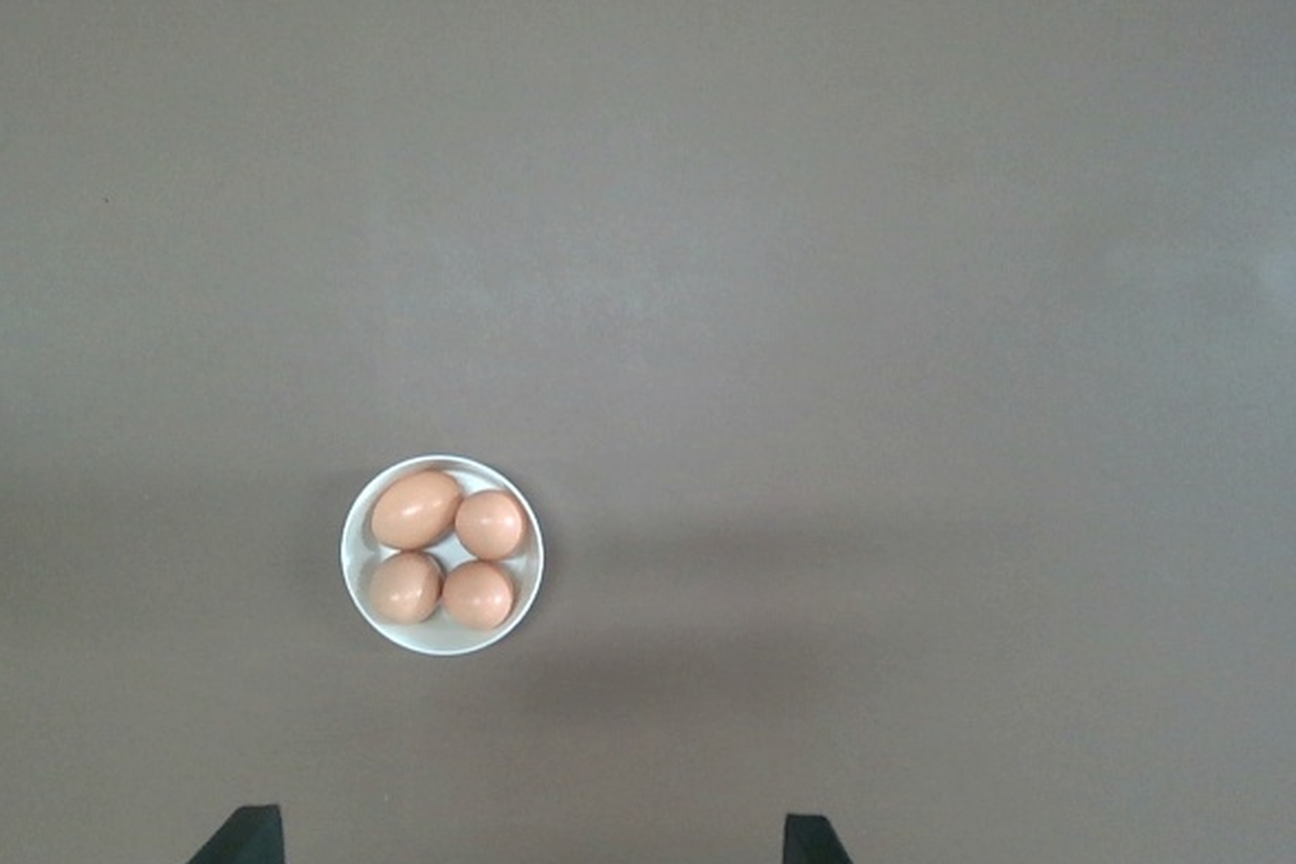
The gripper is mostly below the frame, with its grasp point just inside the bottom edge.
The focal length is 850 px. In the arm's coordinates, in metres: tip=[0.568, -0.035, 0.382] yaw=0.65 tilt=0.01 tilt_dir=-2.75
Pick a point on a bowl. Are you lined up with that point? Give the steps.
Bowl: at (438, 634)
Spot straight below the gripper: (583, 547)
Gap right in the picture: about -0.088 m
Gap up in the picture: about -0.048 m
Picture right, in the arm's axes = (cos(yaw), sin(yaw)) = (cos(0.65), sin(0.65)) = (0.796, 0.605)
Picture up, in the arm's axes = (-sin(yaw), cos(yaw)) = (-0.605, 0.796)
Move = gap right * picture right + gap up * picture up = -0.088 * (0.796, 0.605) + (-0.048) * (-0.605, 0.796) = (-0.041, -0.091) m
Target = tip + move = (0.568, -0.035) + (-0.041, -0.091) = (0.527, -0.126) m
Distance to move = sqrt((-0.041)^2 + (-0.091)^2) = 0.100 m
Lined up (within 0.02 m)? 0.100 >= 0.02, so no
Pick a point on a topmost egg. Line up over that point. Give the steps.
Topmost egg: at (412, 513)
Spot straight below the gripper: (583, 547)
Gap right in the picture: about -0.100 m
Gap up in the picture: about 0.027 m
Picture right, in the arm's axes = (cos(yaw), sin(yaw)) = (cos(0.65), sin(0.65)) = (0.796, 0.605)
Picture up, in the arm's axes = (-sin(yaw), cos(yaw)) = (-0.605, 0.796)
Move = gap right * picture right + gap up * picture up = -0.100 * (0.796, 0.605) + 0.027 * (-0.605, 0.796) = (-0.096, -0.039) m
Target = tip + move = (0.568, -0.035) + (-0.096, -0.039) = (0.472, -0.074) m
Distance to move = sqrt((-0.096)^2 + (-0.039)^2) = 0.104 m
Lined up before moving (within 0.02 m)? 0.104 >= 0.02, so no
